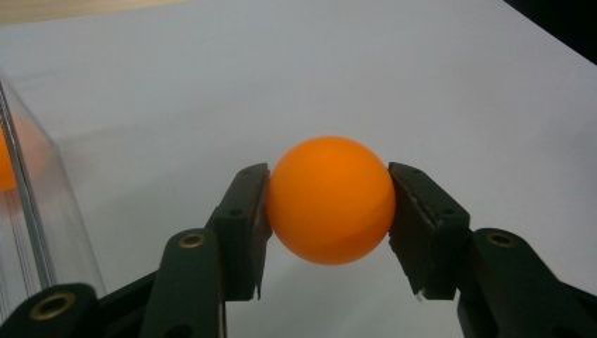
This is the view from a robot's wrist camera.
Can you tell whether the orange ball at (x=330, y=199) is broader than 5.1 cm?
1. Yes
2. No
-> 2
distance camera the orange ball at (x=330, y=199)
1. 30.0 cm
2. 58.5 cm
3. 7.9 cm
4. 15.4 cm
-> 3
